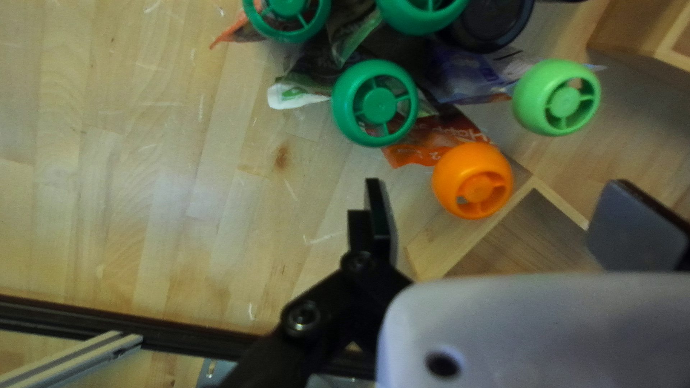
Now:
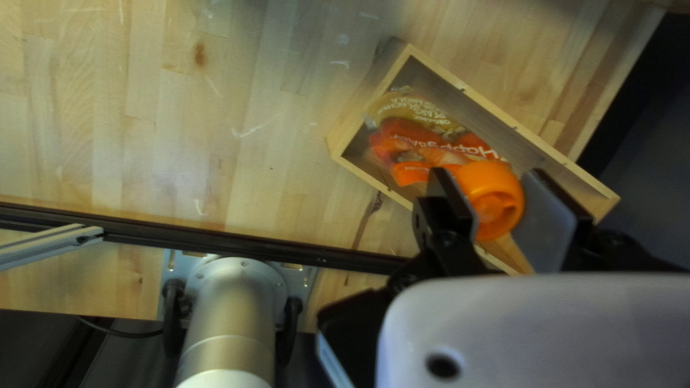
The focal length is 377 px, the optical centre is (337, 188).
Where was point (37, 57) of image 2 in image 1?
[96, 151]
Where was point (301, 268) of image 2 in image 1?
[353, 379]
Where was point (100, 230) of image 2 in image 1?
[140, 339]
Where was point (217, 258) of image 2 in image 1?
hidden
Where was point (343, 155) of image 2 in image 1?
hidden
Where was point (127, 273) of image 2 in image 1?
[159, 375]
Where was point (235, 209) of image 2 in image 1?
hidden
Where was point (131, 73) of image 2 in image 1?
[201, 173]
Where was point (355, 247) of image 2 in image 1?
hidden
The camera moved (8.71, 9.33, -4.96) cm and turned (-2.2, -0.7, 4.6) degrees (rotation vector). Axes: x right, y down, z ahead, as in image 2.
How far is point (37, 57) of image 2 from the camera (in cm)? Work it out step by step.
In image 1: (96, 151)
Lens distortion: small
With the camera's turn undone = (96, 151) rotated by (2.2, 0.7, -4.6) degrees = (99, 156)
Parallax in y = 156 - 57 = 99 px
Pixels from centre = 156 - 188 = -32 px
Depth = (focal length × move down - pixels from centre × move ahead) / parallax = (377 × 9.33 - (-32) × (-4.96)) / 99 = (3517.41 - 158.72) / 99 = 3358.69 / 99 = 33.9 cm
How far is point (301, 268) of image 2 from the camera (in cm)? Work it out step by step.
In image 1: (353, 379)
Lens distortion: small
With the camera's turn undone = (353, 379) rotated by (2.2, 0.7, -4.6) degrees = (372, 359)
Parallax in y = 359 - 268 = 91 px
Pixels from centre = 359 - 188 = 171 px
Depth = (focal length × move down - pixels from centre × move ahead) / parallax = (377 × 9.33 - 171 × (-4.96)) / 91 = (3517.41 - (-848.16)) / 91 = 4365.57 / 91 = 48.0 cm
